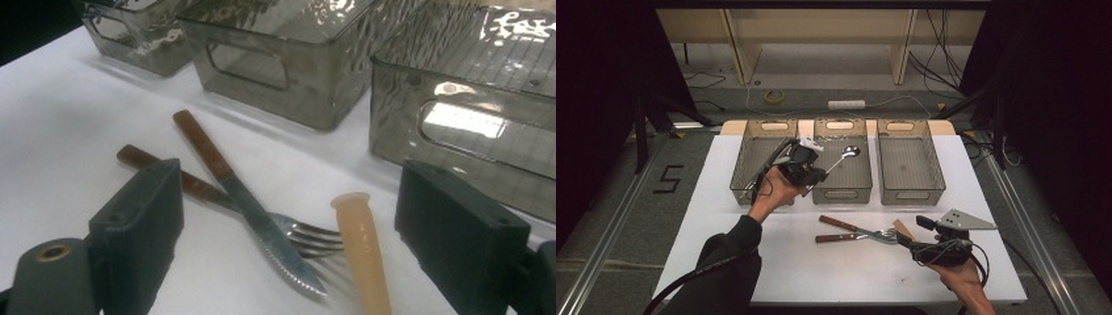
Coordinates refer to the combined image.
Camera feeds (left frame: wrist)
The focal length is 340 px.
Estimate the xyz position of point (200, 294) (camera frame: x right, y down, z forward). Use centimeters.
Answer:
(-4.5, 7.8, 18.9)

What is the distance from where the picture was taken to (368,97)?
0.952ft

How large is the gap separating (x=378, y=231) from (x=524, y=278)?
0.448 ft

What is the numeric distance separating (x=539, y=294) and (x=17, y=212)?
31.7 centimetres

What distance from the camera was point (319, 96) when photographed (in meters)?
0.24

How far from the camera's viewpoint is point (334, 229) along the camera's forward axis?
0.681ft

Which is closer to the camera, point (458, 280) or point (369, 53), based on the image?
point (458, 280)

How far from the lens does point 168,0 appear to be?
1.068 ft

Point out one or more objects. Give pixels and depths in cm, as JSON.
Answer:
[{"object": "pale wooden handle", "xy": [364, 266], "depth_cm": 15.9}]

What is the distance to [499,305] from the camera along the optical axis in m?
0.07

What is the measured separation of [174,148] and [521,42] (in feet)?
1.07

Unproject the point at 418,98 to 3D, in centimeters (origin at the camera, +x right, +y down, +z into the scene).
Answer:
(7.8, -3.2, 18.9)

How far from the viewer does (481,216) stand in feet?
0.24

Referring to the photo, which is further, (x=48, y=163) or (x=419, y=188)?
(x=48, y=163)

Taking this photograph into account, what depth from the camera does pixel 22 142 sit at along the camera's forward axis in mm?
318

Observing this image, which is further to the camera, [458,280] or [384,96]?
[384,96]

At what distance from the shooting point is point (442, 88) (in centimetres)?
17.6
